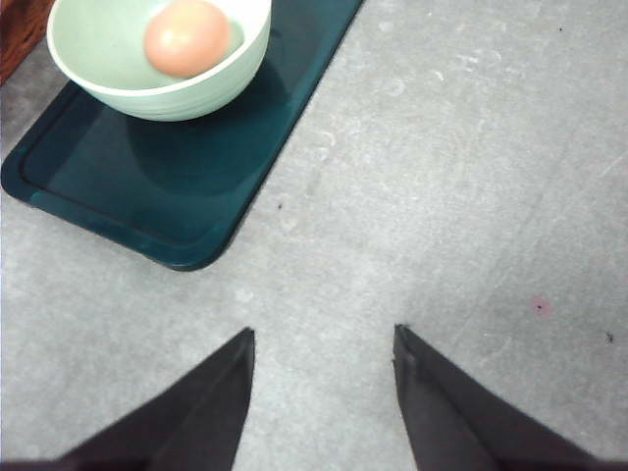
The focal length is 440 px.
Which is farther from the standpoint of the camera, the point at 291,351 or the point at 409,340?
the point at 291,351

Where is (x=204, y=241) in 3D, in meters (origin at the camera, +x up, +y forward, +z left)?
(-0.004, 0.259, 0.069)

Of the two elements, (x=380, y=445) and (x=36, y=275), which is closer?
(x=380, y=445)

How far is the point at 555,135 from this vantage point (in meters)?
0.283

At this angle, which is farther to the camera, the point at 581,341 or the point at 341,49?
the point at 341,49

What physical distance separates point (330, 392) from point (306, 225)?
96 mm

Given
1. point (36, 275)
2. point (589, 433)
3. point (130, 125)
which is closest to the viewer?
point (589, 433)

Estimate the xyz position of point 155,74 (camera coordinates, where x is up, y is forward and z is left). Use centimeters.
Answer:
(11.0, 30.7, 11.5)

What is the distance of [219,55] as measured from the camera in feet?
0.963

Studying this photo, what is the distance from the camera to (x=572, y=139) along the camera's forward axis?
0.281 meters

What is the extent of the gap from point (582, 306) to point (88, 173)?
0.305 m

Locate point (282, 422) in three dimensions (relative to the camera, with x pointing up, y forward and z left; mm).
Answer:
(-96, 226, 21)

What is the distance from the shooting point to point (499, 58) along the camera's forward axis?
12.18 inches

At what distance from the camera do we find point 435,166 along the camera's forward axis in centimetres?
27.9

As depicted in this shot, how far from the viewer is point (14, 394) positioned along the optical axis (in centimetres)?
23.8

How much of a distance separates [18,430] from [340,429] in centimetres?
16.8

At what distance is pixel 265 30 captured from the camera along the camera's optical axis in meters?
0.256

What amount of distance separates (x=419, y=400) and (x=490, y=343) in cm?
15.5

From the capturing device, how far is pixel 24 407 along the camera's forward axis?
0.771 ft

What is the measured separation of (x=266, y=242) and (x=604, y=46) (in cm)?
27.0

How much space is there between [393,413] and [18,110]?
32.1 centimetres

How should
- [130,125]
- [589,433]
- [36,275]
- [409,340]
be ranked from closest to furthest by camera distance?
[409,340], [589,433], [36,275], [130,125]

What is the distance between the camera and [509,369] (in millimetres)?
230
